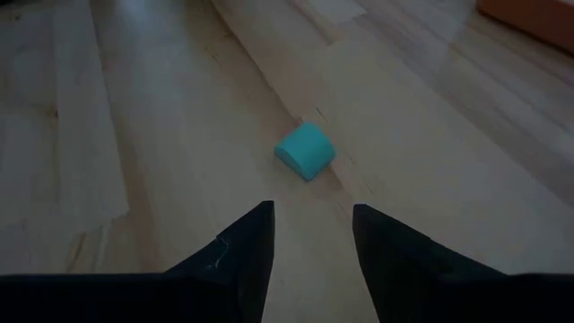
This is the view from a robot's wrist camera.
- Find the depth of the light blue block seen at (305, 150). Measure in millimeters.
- about 200 mm
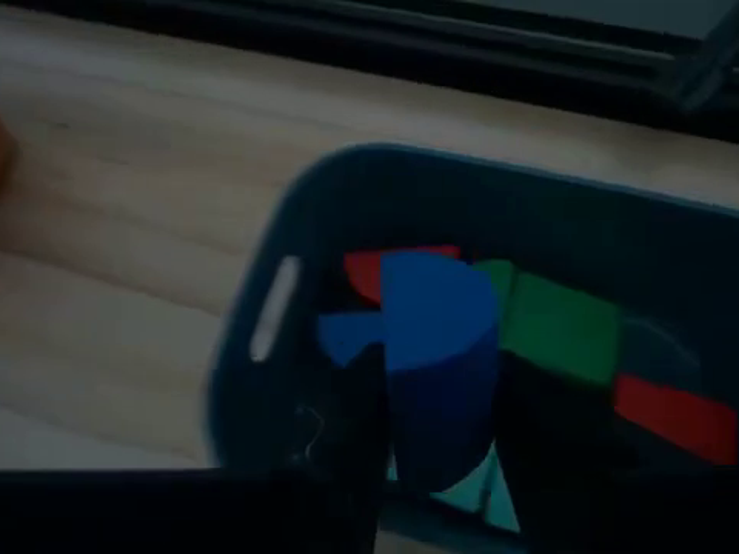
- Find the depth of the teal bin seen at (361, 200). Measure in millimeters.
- about 161 mm
